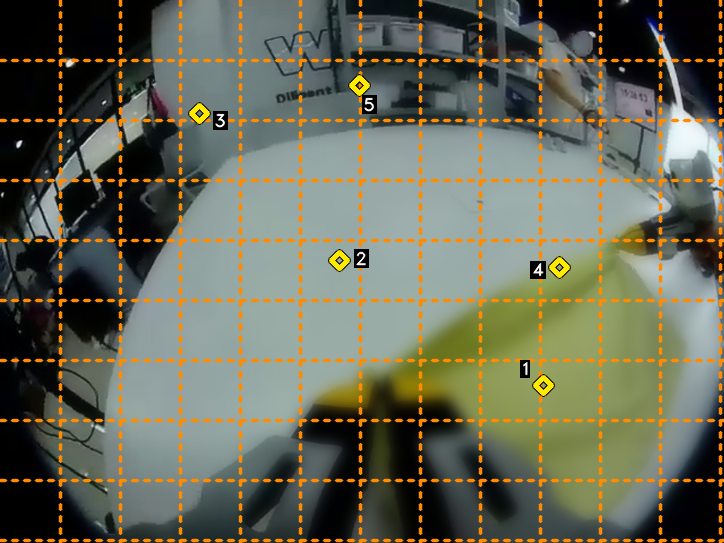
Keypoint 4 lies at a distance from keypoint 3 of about 240.5 cm.
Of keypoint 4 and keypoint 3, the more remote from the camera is keypoint 3.
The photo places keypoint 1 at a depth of 11.1 cm.
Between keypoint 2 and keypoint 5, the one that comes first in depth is keypoint 2.
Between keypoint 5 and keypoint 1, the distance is 221.6 cm.
